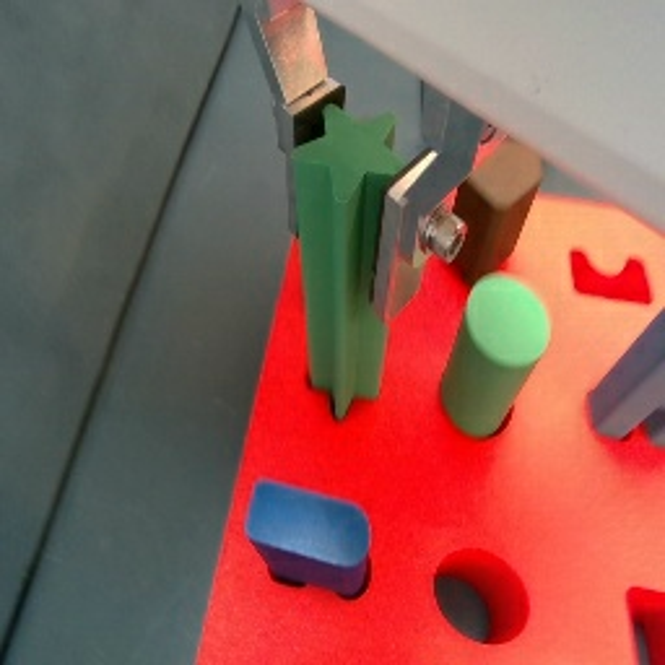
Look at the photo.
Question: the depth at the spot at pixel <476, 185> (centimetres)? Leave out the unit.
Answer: 19.0

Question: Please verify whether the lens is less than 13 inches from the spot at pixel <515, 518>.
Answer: yes

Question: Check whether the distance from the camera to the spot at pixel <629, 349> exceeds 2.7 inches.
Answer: yes

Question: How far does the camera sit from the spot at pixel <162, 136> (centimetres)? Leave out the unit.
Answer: 33.4

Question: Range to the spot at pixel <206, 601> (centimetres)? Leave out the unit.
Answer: 20.9

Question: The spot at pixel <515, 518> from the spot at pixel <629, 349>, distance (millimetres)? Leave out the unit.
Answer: 71

